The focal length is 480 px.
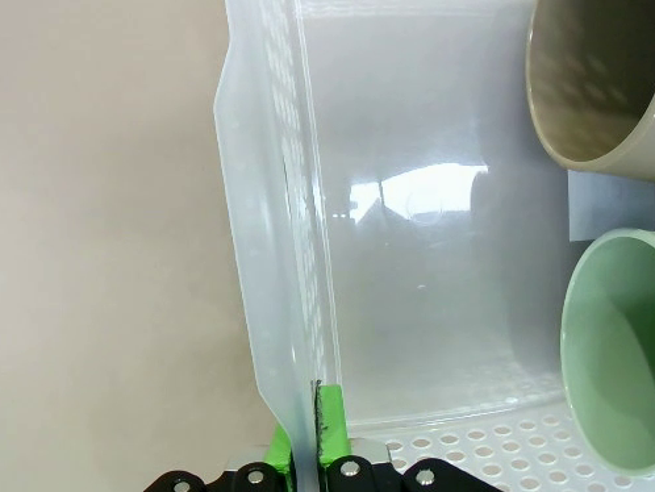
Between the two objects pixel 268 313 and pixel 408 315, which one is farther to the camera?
pixel 408 315

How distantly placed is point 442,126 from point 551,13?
6.6cm

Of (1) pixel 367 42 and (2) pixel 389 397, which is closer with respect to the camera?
(1) pixel 367 42

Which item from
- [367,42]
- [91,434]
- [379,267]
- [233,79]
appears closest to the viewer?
[233,79]

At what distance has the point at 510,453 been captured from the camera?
18.7cm

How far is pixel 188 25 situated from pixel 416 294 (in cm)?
15.0

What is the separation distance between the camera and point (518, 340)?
20.2 cm

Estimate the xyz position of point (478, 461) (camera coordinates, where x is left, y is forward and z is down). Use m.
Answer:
(-0.067, 0.187, 0.093)

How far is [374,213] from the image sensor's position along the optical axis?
194mm

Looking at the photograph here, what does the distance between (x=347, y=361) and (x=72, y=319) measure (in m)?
0.14

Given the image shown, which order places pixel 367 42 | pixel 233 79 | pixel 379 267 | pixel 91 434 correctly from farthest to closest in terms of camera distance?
pixel 91 434, pixel 379 267, pixel 367 42, pixel 233 79

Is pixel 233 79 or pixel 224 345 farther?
pixel 224 345

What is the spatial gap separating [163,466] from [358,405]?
11.2 cm

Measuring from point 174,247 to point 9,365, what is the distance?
130mm

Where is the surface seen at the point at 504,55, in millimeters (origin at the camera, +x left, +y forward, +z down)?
(-73, 176, -78)

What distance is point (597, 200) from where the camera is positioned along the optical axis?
185 millimetres

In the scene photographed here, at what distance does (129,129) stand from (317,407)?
142 millimetres

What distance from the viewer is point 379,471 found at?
10.5cm

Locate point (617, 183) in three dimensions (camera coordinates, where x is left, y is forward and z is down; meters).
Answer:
(-0.128, 0.182, -0.028)

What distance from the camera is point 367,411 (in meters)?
0.21

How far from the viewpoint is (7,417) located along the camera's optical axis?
228 mm

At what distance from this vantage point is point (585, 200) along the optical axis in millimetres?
186

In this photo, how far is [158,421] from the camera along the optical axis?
0.22 meters
